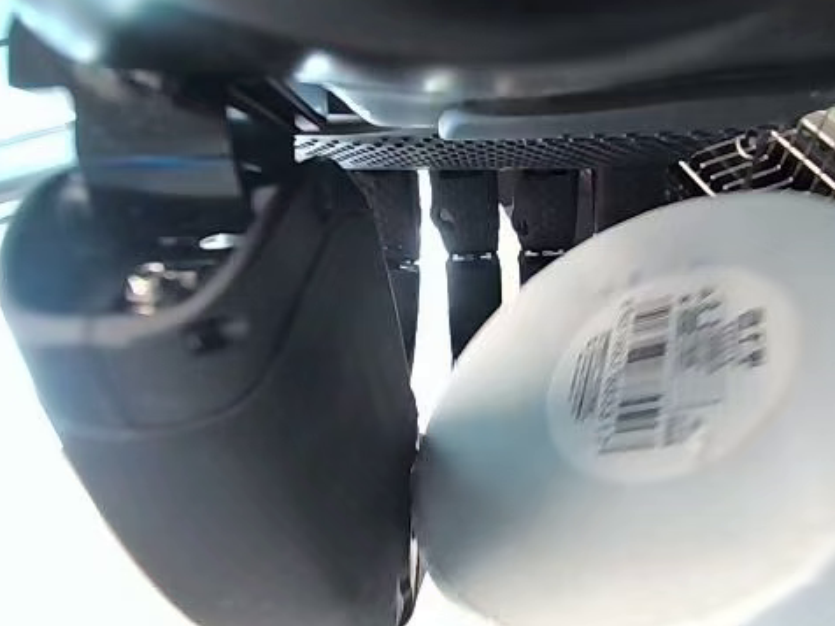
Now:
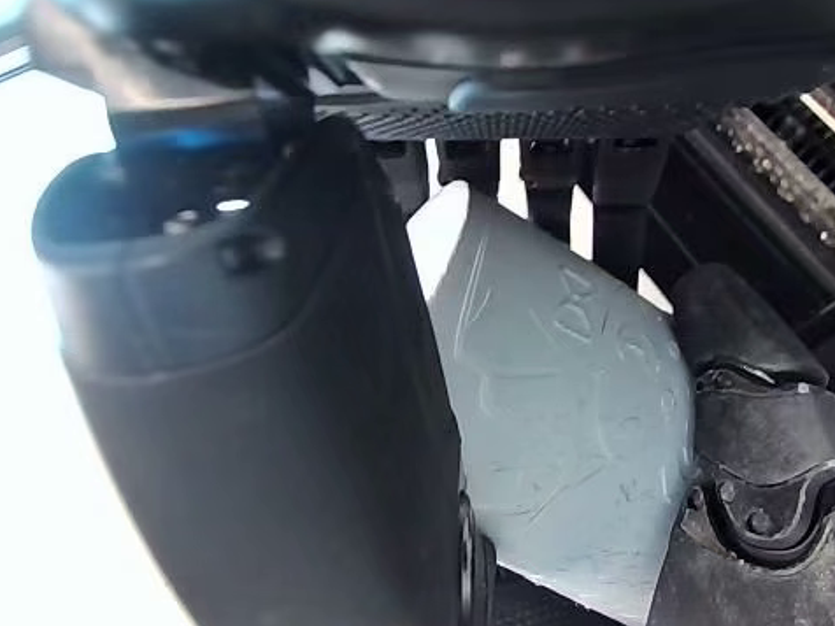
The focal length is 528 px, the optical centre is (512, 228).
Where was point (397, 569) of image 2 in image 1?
on the gripper
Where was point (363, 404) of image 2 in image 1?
on the gripper
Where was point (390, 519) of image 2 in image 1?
on the gripper
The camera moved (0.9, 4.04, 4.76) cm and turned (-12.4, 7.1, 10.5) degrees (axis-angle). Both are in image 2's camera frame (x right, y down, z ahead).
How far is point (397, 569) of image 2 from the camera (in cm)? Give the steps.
Match in image 1: it moves with the camera, so can't triangulate
Estimated depth ≈ 6.7 cm
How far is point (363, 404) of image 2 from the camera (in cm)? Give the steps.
Match in image 1: it moves with the camera, so can't triangulate
Estimated depth ≈ 5.9 cm
